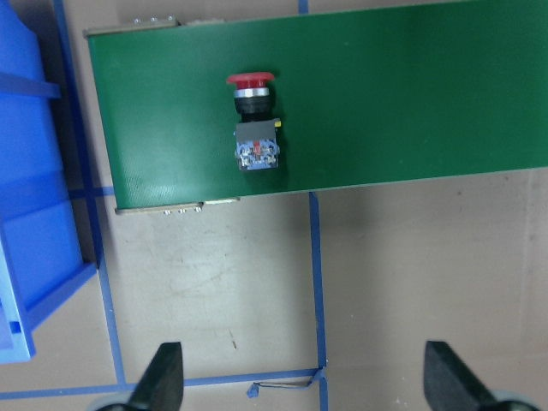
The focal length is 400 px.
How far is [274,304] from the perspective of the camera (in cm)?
46.7

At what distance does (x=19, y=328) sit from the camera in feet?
0.996

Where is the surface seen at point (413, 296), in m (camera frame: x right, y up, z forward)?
(0.157, -0.107, 0.472)

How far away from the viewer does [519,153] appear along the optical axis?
369 mm

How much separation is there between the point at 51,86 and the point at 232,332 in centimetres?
32.7

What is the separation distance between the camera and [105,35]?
0.340 m

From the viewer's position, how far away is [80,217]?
1.437 ft

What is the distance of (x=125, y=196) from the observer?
366mm

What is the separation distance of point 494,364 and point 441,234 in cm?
18.9

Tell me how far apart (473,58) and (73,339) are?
1.698 ft

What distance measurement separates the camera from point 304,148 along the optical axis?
364 millimetres

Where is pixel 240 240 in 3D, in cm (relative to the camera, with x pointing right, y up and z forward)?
(-4.6, -3.9, 44.9)

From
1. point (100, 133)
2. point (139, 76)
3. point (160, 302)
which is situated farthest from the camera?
point (160, 302)

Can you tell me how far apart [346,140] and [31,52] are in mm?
312

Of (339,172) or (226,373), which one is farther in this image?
(226,373)

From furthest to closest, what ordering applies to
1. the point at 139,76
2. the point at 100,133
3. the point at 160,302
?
the point at 160,302, the point at 100,133, the point at 139,76

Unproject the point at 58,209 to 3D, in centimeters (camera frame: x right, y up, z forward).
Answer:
(-22.6, -0.4, 40.6)

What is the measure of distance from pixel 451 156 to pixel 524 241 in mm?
178

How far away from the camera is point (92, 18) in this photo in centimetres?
39.1

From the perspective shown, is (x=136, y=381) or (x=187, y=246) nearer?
(x=187, y=246)

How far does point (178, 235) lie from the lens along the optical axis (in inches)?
17.55

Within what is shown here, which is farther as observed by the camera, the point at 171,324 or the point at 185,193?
the point at 171,324

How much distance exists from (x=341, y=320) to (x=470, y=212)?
0.193m
